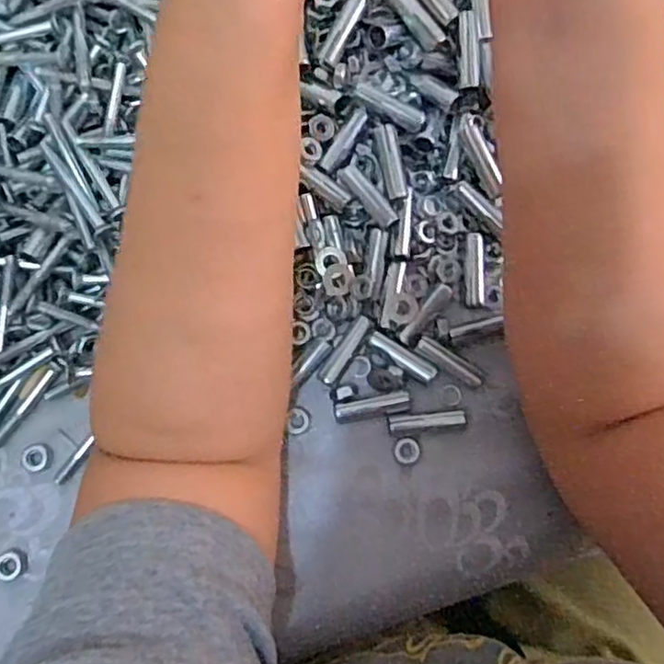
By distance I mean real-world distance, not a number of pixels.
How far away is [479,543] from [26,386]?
0.242 meters

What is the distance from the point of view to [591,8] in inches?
8.06

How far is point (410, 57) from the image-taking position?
35.0 cm

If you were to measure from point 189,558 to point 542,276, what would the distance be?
0.173 meters

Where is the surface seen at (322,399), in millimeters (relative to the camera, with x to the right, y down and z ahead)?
(-5, 35, 345)

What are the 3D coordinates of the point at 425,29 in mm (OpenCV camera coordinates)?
(48, -155, 339)

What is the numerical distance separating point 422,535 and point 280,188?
7.66 inches

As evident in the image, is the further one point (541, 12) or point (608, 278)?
point (608, 278)

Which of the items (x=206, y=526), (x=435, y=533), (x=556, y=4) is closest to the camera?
(x=556, y=4)

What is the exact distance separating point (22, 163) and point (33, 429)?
0.135 metres

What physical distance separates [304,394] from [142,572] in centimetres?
13.4

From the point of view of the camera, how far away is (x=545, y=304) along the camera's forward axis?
10.77 inches

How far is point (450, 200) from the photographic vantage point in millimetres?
364

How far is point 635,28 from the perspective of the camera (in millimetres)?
209

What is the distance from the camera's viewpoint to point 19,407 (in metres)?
0.342

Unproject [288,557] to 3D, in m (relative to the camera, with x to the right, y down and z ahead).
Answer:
(-0.021, 0.111, 0.333)

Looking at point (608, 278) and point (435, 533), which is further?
point (435, 533)

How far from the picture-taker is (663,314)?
0.849ft

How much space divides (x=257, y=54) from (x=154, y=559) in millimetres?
172

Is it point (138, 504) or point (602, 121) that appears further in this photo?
point (138, 504)

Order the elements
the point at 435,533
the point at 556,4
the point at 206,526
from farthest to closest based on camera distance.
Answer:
1. the point at 435,533
2. the point at 206,526
3. the point at 556,4

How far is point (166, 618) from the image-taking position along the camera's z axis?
232 millimetres

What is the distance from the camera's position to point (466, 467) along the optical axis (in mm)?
343
